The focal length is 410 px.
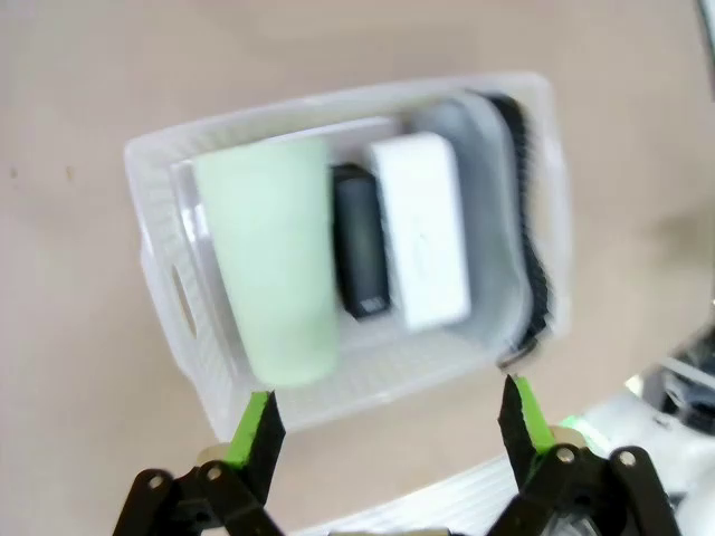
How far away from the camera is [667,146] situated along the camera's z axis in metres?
0.42

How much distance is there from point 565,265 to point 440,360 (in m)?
0.20

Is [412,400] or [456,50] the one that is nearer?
[456,50]

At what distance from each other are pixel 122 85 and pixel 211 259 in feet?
0.53

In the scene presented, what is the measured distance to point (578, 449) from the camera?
0.294ft

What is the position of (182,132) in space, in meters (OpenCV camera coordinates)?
(-0.105, -0.085, 0.217)

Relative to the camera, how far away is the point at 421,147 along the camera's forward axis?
0.849 feet

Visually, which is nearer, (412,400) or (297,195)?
(297,195)

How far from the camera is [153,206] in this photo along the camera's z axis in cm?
22.9

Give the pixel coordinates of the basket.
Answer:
[168,303]

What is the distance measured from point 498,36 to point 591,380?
0.43m

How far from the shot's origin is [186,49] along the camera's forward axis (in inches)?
10.43

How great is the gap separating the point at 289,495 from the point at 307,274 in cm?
26.0

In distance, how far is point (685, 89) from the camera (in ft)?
1.36

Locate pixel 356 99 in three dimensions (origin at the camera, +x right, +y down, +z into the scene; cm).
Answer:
(0.0, -11.4, 24.8)

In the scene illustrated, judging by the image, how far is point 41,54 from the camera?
0.23 metres

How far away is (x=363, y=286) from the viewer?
289 millimetres

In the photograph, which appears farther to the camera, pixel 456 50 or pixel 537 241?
pixel 537 241
